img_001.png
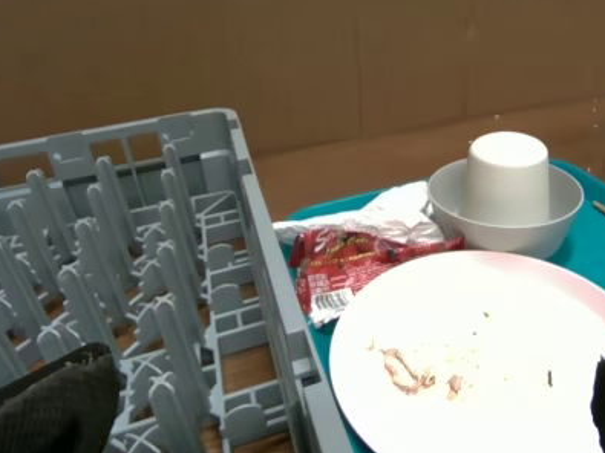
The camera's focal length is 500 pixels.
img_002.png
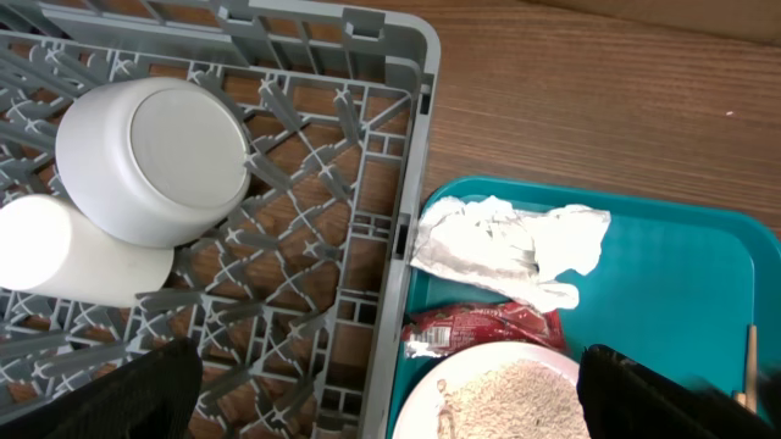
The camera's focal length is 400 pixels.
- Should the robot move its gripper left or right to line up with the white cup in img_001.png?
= right
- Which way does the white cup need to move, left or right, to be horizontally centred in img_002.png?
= right
